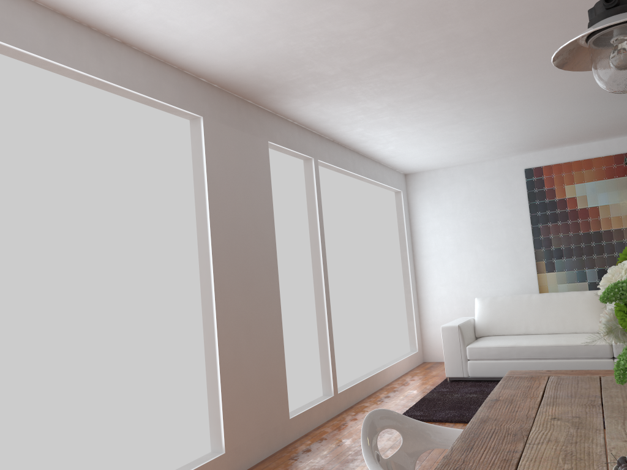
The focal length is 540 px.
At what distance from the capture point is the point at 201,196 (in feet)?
11.3

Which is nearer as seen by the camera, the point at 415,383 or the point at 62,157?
the point at 415,383

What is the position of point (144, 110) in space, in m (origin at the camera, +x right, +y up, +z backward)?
(-2.49, 1.83, -7.98)

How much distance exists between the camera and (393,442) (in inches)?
148

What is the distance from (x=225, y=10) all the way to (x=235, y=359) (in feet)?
6.79

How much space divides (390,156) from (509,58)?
2.67 m

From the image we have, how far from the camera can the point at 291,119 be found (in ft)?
14.7

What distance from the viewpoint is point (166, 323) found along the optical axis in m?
8.05

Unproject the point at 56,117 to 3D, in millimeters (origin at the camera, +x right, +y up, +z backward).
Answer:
(-3449, 1575, -7292)

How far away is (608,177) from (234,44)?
16.4 feet

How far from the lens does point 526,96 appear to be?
4.43 m

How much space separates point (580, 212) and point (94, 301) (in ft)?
21.0

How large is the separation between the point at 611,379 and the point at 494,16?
203 centimetres

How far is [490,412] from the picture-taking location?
154cm

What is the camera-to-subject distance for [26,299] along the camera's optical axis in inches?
275

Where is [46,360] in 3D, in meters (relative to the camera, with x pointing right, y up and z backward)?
(-3.40, -1.61, -6.93)

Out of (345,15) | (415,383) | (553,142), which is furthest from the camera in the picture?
(553,142)

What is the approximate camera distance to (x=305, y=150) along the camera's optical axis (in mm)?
4735

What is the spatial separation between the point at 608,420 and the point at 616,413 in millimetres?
78

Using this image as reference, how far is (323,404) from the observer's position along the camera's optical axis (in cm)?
448

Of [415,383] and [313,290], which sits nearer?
[415,383]

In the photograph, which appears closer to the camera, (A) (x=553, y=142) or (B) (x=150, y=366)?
(A) (x=553, y=142)

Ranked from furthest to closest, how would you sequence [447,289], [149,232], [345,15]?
[149,232] → [447,289] → [345,15]
